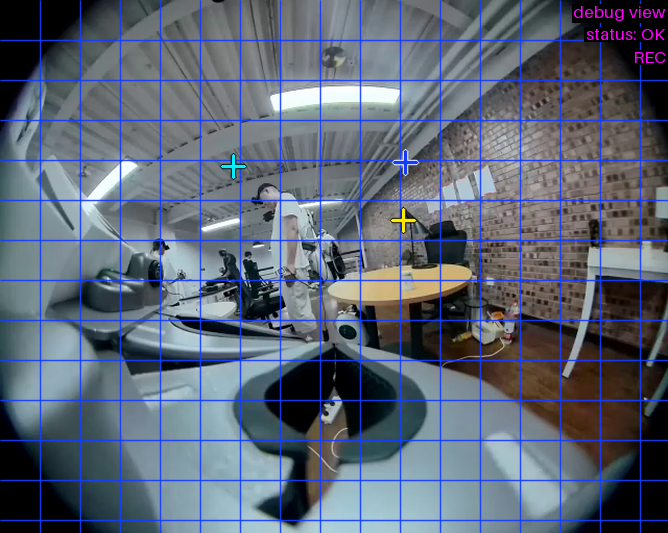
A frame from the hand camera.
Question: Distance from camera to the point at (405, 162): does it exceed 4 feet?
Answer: Yes

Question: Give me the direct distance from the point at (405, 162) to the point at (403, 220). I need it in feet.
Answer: My estimate is 3.7 feet.

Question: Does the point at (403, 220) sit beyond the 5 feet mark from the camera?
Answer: Yes

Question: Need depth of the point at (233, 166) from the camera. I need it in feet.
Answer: 7.9 feet, roughly.

